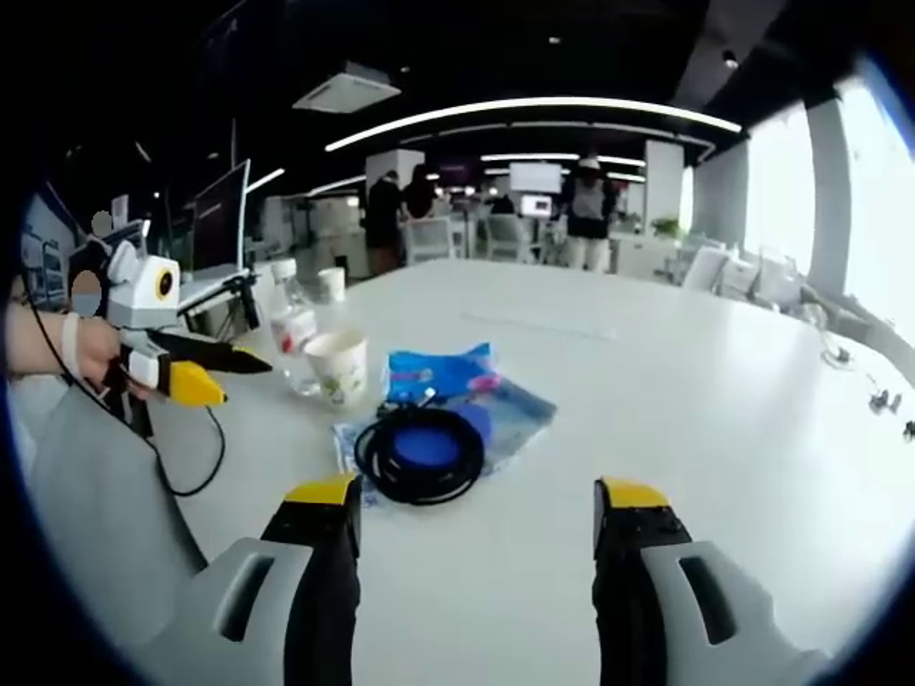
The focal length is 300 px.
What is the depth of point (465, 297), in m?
0.72
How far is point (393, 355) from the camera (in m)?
0.35
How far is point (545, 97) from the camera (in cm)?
277.5
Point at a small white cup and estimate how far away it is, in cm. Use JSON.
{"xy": [332, 279], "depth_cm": 71.2}
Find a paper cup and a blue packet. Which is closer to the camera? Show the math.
Paper cup: pixel (340, 363), depth ≈ 30.2 cm
Blue packet: pixel (452, 375), depth ≈ 36.6 cm
Depths: 30.2 < 36.6
Answer: paper cup
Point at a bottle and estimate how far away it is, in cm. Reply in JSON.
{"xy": [293, 325], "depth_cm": 31.8}
